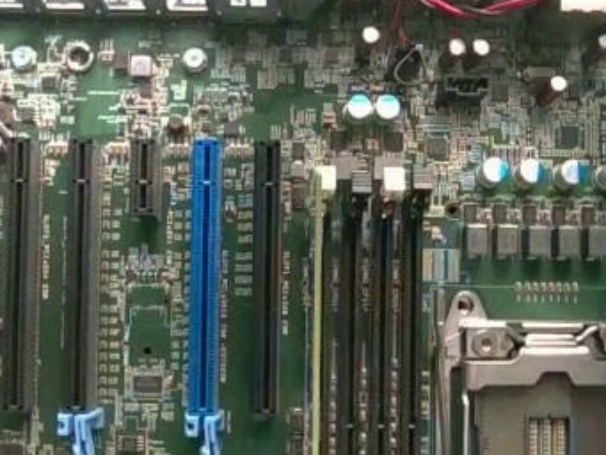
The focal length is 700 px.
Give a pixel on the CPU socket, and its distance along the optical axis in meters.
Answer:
(548, 439), 0.232 meters

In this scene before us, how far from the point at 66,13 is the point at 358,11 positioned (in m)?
0.099

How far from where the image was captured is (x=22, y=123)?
0.783ft

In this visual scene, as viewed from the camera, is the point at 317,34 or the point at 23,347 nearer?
the point at 23,347

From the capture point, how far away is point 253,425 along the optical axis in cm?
23.0

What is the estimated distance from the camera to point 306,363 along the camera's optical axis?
0.232 m

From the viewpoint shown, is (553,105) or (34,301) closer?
(34,301)

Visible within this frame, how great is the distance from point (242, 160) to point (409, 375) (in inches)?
3.62

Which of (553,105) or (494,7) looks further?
(553,105)

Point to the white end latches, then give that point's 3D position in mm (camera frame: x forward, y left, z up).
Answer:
(327, 178), at (223, -8, 15)

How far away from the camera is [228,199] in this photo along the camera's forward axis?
0.239 meters

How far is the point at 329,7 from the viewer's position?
0.814ft

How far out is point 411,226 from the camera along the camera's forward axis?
9.34 inches

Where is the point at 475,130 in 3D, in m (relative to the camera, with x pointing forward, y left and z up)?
(0.246, -0.059, 0.033)

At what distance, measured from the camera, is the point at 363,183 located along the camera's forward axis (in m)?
0.222

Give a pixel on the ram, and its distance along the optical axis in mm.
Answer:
(317, 352), 231 mm

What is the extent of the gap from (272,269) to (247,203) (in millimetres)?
25

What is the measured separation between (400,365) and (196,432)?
0.071 meters

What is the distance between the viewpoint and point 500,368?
0.750ft

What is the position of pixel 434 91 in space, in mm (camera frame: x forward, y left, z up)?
(247, -45, 46)
